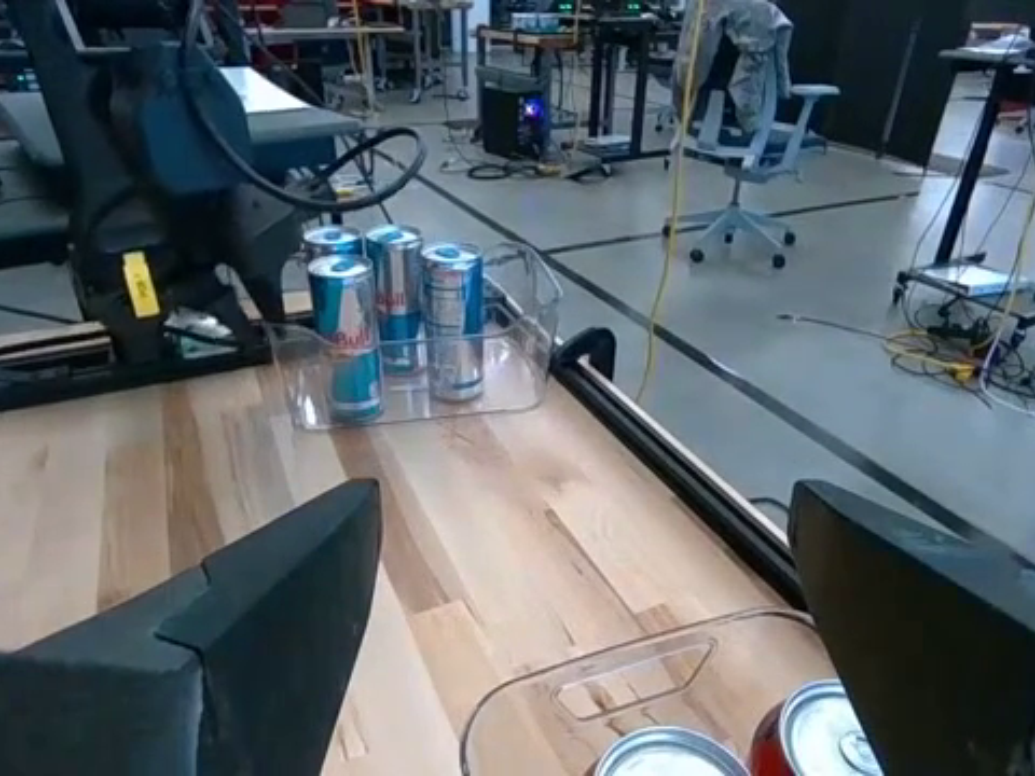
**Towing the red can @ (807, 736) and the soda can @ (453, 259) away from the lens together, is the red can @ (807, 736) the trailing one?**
yes

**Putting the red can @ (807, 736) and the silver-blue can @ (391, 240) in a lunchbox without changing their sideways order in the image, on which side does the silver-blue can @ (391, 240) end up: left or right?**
left

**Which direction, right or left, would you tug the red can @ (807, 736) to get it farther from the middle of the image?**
right

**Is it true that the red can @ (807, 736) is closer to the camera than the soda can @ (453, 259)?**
yes

